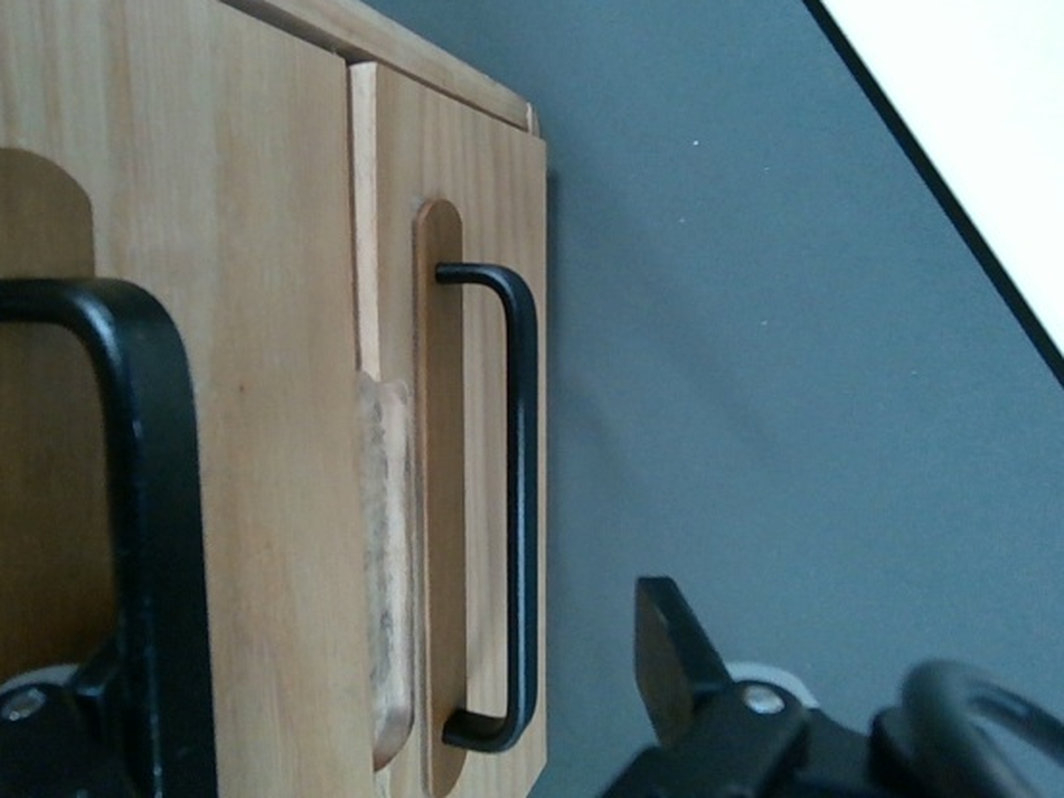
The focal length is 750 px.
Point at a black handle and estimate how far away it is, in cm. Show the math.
Position in the image: (124, 326)
Opposite edges: (71, 281), (215, 751)
Size in pixels = sqrt((215 - 71)^2 + (751 - 281)^2) = 492 px
Actual size ≈ 7.9 cm
Depth = focal length * actual size / size in pixels = 750 * 7.9 / 492 = 12.0 cm
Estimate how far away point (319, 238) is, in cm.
20.6
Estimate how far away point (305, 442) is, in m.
0.202
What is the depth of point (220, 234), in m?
0.171
